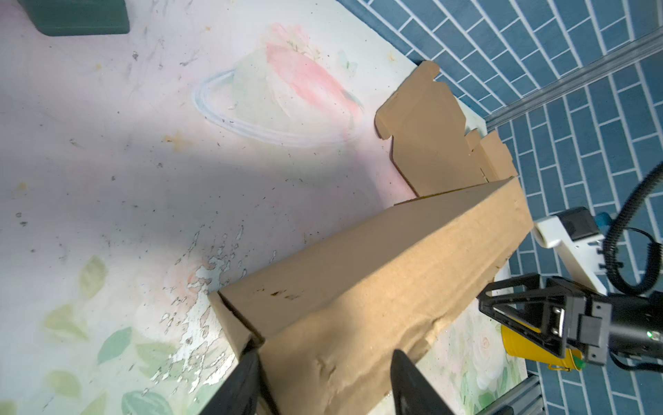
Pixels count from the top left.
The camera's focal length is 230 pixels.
(1) If the gripper moved left, as seen from its wrist camera, would that carry it toward the dark green block at (60, 18)?
Solution: yes
(2) From the camera's view, if the gripper moved a little rightward, would the space between it and the dark green block at (60, 18) get smaller or larger?
Solution: larger
